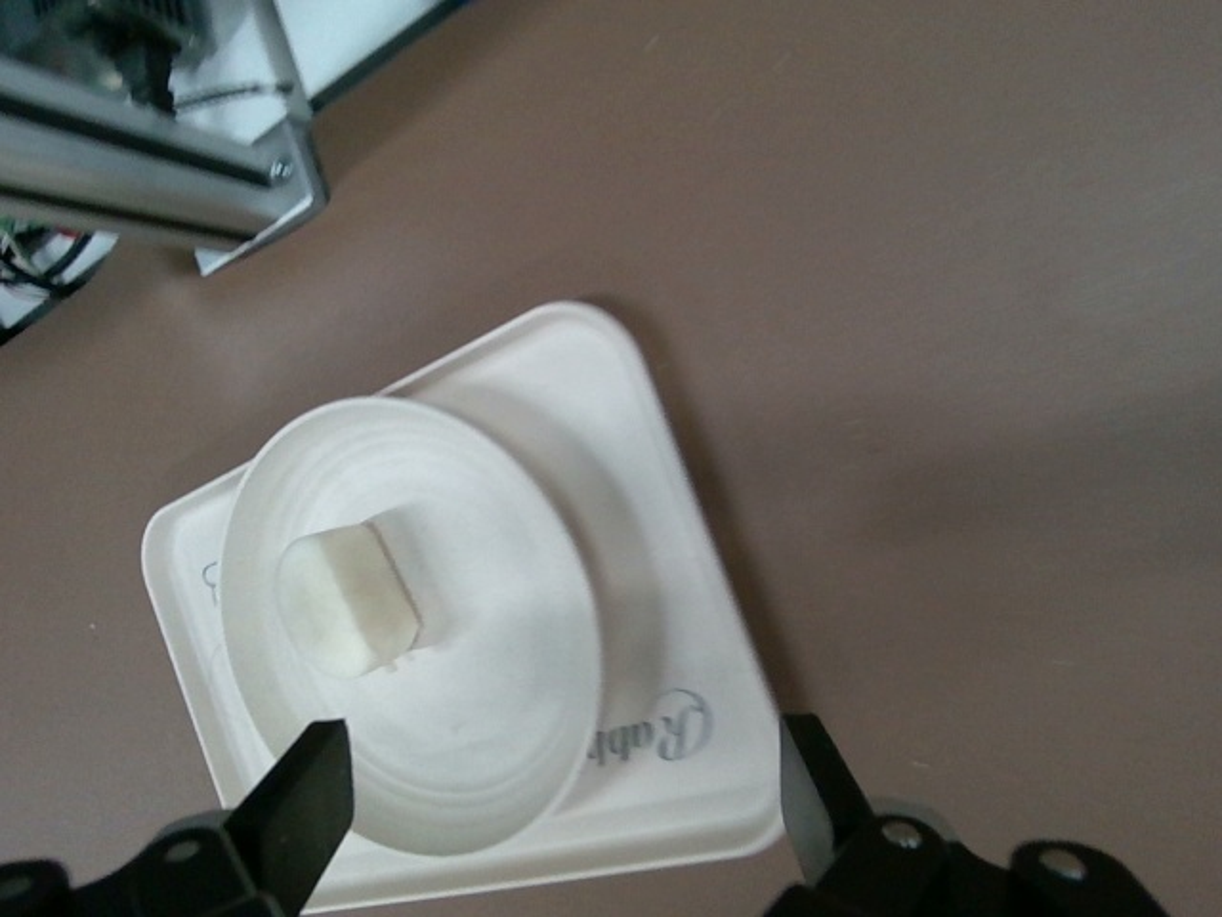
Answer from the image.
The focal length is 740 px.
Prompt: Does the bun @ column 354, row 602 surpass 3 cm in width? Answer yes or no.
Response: yes

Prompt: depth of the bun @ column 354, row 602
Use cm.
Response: 29.7 cm

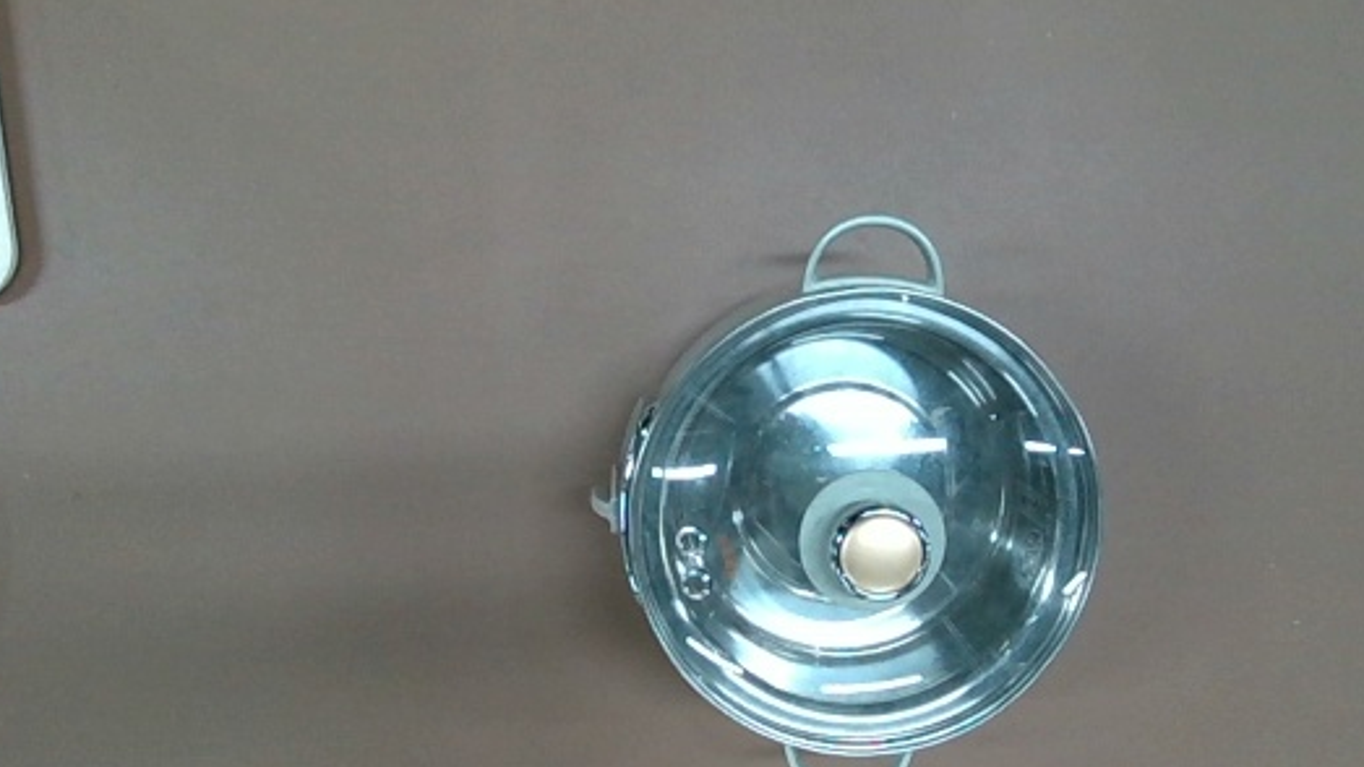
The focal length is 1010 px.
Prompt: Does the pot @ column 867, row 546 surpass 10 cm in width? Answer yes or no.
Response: yes

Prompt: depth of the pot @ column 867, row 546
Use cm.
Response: 49.1 cm

